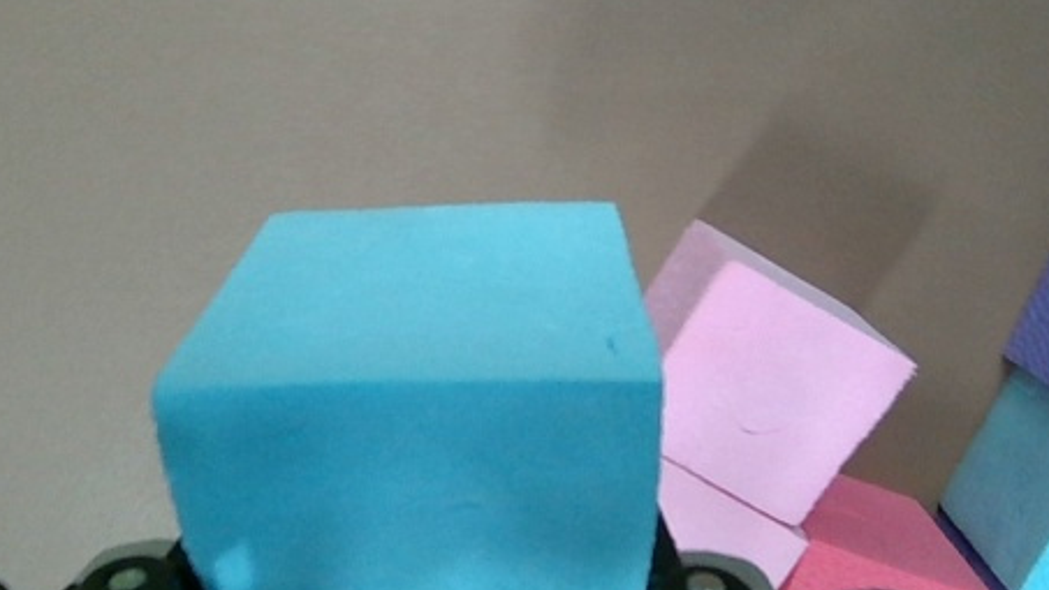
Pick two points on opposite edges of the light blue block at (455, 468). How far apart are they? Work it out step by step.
Physical size: about 6.0 cm
Edges: (167, 468), (656, 468)
Apparent size = 656 - 167 = 489 px
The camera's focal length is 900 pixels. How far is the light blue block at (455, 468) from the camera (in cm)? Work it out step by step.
Distance from the camera = focal length * physical size / apparent size = 900 * 6.0 / 489 = 11.0 cm
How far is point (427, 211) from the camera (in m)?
0.160
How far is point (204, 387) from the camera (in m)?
0.106
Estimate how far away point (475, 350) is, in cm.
11.2
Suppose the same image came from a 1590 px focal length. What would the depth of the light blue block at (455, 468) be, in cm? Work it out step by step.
Distance from the camera = focal length * physical size / apparent size = 1590 * 6.0 / 489 = 19.5 cm
